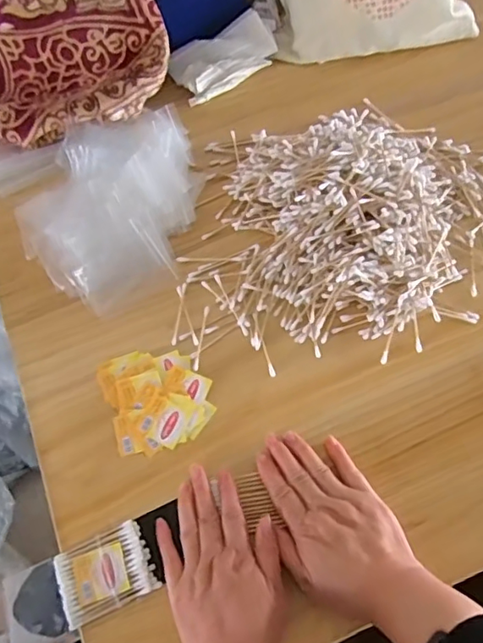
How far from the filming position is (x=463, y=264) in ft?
1.994

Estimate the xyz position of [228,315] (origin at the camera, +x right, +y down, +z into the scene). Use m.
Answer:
(-0.013, -0.007, 0.577)

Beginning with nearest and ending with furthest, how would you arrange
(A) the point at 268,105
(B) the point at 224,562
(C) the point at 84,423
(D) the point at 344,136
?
(B) the point at 224,562
(C) the point at 84,423
(D) the point at 344,136
(A) the point at 268,105

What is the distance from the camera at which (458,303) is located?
0.587 m

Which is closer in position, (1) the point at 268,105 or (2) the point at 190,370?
(2) the point at 190,370

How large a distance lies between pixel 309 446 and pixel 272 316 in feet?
0.468

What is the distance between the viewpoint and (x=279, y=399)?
543 mm

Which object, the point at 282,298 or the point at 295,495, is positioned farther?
the point at 282,298

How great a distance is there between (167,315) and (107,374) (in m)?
0.090

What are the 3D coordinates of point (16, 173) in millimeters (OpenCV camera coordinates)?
(-271, -178, 662)

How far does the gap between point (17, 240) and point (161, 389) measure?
0.813 ft

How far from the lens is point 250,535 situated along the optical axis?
47.2cm

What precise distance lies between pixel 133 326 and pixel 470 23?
59.4cm

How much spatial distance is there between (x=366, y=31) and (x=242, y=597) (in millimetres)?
663

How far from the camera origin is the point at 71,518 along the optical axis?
1.616 feet

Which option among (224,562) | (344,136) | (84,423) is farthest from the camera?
(344,136)

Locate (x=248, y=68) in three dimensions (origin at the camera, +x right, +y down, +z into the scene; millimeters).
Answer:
(9, -326, 708)

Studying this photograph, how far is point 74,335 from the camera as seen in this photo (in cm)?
57.1

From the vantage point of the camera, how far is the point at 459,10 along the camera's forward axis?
71.2cm

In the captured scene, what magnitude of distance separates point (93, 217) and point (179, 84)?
23.2cm

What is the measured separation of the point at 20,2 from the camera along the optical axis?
2.097 feet

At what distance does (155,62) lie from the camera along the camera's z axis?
2.135 feet
